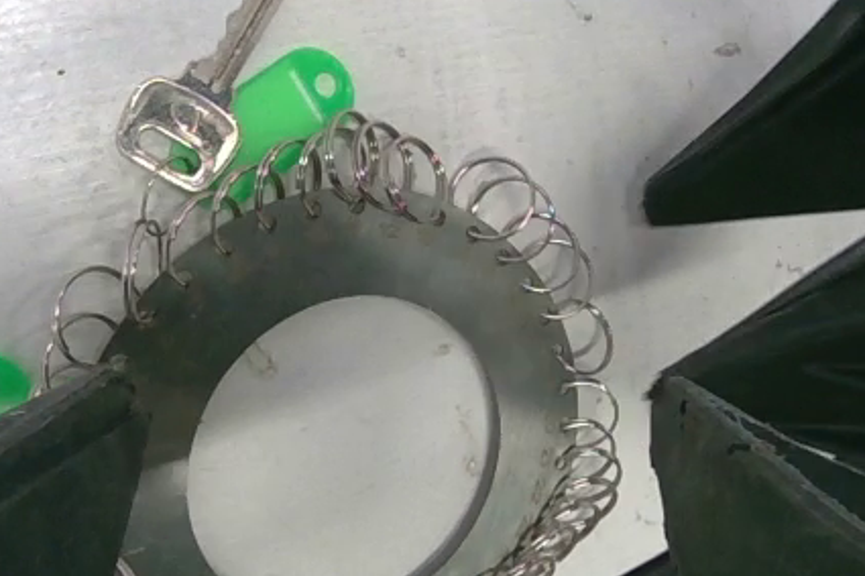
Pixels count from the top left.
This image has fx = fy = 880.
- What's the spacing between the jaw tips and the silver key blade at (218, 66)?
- 9.3cm
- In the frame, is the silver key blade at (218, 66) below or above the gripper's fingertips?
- above
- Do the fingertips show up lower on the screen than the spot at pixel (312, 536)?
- no
